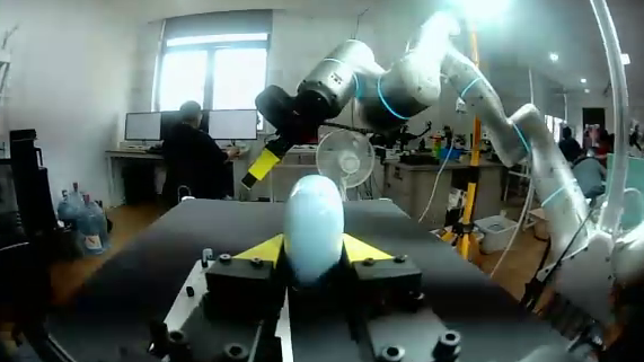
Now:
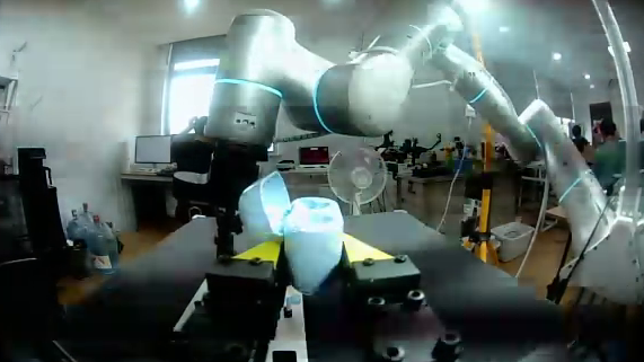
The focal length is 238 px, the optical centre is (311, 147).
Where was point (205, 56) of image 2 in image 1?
[199, 33]
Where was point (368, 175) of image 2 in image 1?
[356, 160]
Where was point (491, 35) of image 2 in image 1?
[488, 31]
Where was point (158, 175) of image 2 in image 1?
[148, 152]
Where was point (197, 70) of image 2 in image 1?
[190, 46]
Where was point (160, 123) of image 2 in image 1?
[151, 99]
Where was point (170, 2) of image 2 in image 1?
out of view
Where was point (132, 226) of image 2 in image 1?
[120, 201]
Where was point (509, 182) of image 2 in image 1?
[495, 174]
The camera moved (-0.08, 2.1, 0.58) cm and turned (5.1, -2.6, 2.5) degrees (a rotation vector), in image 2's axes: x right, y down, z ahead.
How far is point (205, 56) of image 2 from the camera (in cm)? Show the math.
In image 1: (199, 33)
Lens distortion: too large to triangulate
Estimated depth ≈ 281.3 cm
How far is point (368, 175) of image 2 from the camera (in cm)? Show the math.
In image 1: (356, 160)
Lens distortion: small
With the camera's turn undone = (356, 160) rotated by (-5.1, 2.6, -2.5) degrees = (369, 179)
Disparity in y = 179 − 175 = 4 px, too small to triangulate
Estimated depth ≈ 114.9 cm
